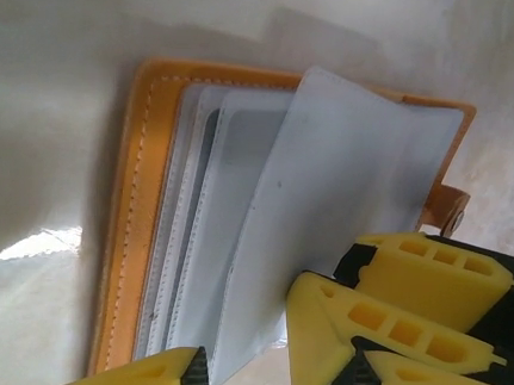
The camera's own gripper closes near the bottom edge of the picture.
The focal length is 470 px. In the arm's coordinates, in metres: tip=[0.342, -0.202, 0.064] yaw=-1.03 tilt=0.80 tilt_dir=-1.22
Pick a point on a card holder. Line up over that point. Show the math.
Card holder: pixel (125, 256)
Where the gripper would land: (166, 273)
Error right in the image ≈ -0.008 m
Error up in the image ≈ 0.007 m
Image right, in the arm's axes = (cos(yaw), sin(yaw)) = (cos(-1.03), sin(-1.03)) = (0.515, -0.857)
Image up, in the arm's axes = (-sin(yaw), cos(yaw)) = (0.857, 0.515)
Move = error right · image right + error up · image up = -0.008 · (0.515, -0.857) + 0.007 · (0.857, 0.515) = (0.002, 0.010) m
Goal = tip + move = (0.342, -0.202) + (0.002, 0.010) = (0.344, -0.192) m
Distance to move = √(0.002² + 0.010²) = 0.010 m
Lined up before the move (within 0.02 m)? 0.010 < 0.02, so yes
